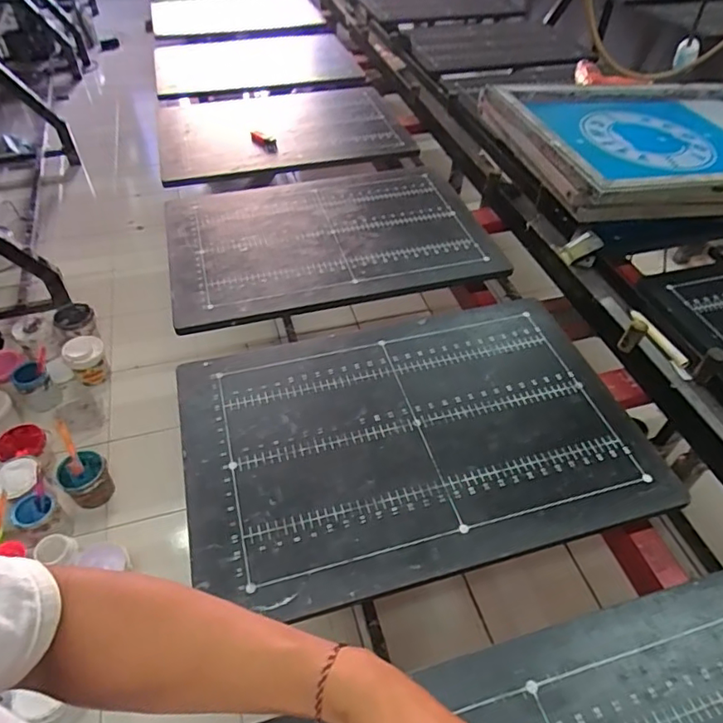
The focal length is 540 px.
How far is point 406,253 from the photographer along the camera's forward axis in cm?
97.2

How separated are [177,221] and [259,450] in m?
0.594

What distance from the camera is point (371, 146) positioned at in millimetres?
1210

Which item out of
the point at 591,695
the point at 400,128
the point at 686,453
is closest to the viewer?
the point at 591,695

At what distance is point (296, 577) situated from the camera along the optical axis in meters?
0.589

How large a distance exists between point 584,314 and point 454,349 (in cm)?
25.9

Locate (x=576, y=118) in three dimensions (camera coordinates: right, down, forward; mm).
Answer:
(430, -486, 1070)

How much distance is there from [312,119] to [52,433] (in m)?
1.160

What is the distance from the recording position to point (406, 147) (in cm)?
119.1

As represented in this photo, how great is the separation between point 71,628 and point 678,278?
0.975m

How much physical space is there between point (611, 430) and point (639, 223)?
44.2cm

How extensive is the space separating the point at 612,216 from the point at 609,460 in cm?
45.3

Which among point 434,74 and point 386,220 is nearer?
point 386,220

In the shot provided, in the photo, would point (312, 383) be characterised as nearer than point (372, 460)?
No

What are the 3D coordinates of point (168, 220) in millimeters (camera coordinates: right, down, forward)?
(-388, -283, 1079)

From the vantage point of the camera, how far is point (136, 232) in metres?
2.426

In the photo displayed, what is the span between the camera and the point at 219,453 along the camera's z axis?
69.8cm

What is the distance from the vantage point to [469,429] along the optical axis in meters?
0.722

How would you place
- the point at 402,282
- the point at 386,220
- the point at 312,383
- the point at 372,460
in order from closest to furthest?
the point at 372,460, the point at 312,383, the point at 402,282, the point at 386,220

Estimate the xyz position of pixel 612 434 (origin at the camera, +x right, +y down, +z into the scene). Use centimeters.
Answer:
(33.2, 9.6, 70.9)

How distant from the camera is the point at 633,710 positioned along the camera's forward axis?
19.86 inches

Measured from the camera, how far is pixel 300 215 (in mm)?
1050
